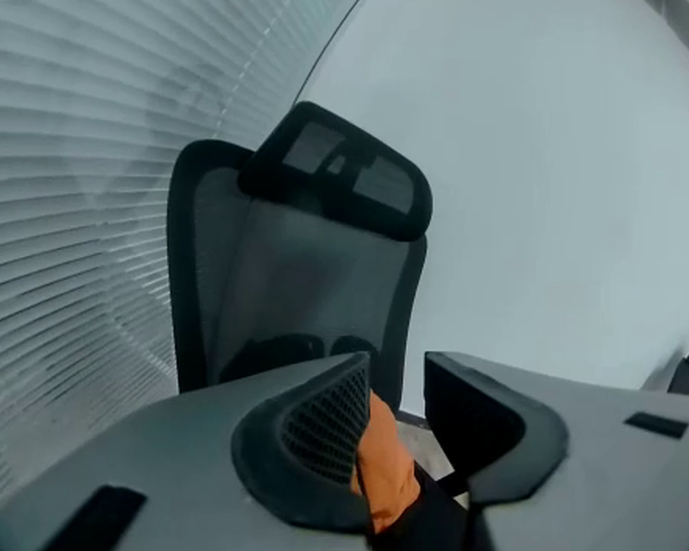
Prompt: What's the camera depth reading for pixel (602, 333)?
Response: approx. 0.518 m

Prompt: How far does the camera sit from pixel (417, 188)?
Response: approx. 0.427 m

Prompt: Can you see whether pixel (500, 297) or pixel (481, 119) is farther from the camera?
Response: pixel (500, 297)

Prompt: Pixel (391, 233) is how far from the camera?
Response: approx. 0.475 m

